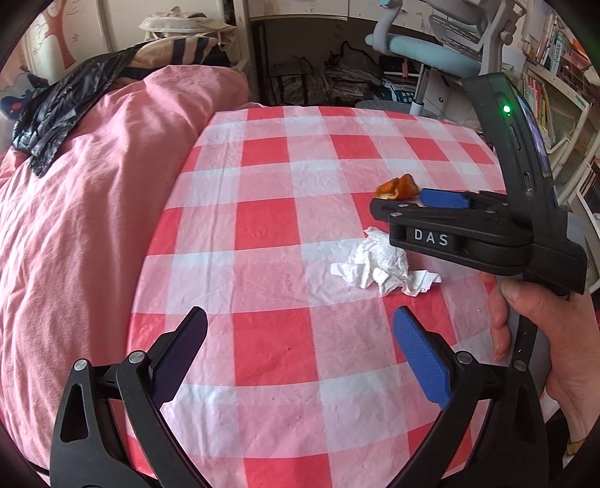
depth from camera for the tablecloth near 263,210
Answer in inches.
8.3 in
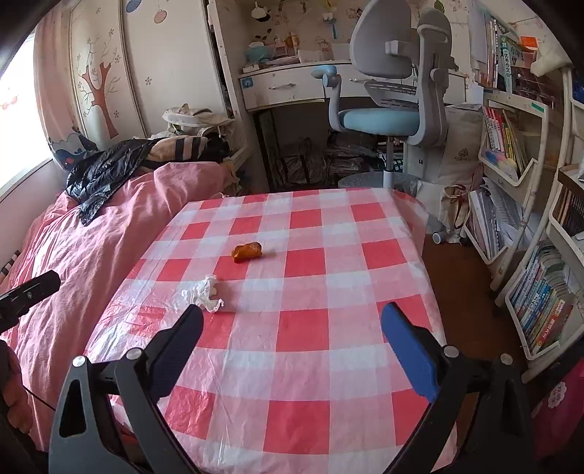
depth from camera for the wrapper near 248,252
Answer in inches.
12.9 in
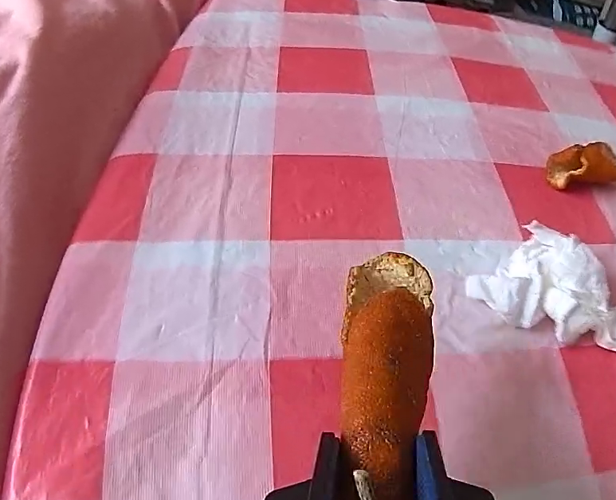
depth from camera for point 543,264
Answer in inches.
7.0 in
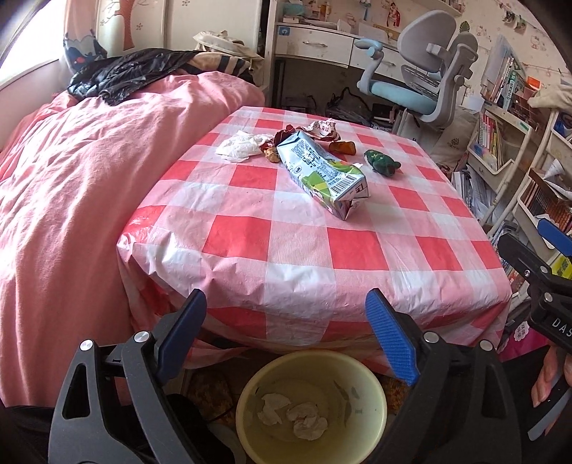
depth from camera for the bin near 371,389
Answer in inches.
9.9 in
